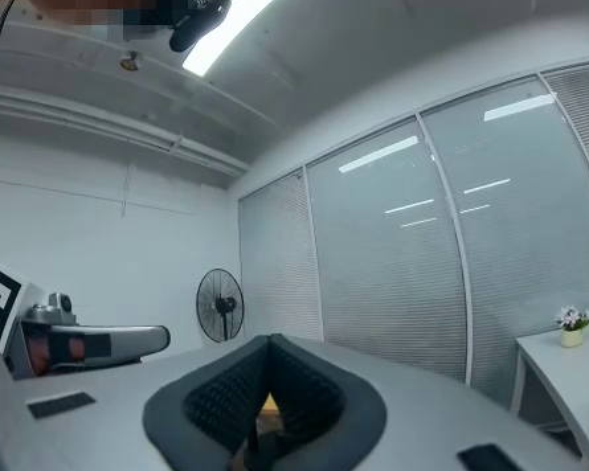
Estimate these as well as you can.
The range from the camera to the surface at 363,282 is 1.5 metres.
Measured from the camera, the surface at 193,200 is 2.2 metres away.
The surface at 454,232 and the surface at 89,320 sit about 2.9 metres from each other.
